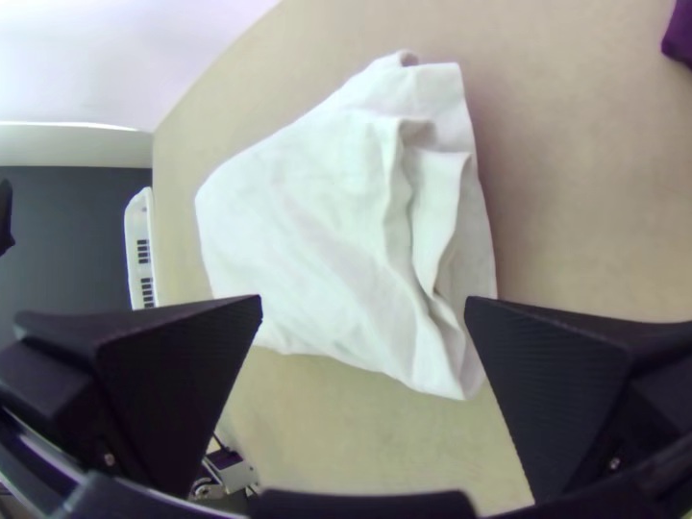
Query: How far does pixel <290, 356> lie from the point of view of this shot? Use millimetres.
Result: 341 millimetres.
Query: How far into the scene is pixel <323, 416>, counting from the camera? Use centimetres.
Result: 32.0 centimetres.
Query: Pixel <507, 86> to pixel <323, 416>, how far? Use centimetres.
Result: 33.6 centimetres.
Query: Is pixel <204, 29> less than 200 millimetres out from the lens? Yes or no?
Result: No.
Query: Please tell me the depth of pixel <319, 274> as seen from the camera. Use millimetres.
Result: 205 millimetres.
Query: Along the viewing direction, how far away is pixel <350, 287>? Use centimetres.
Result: 19.0 centimetres.
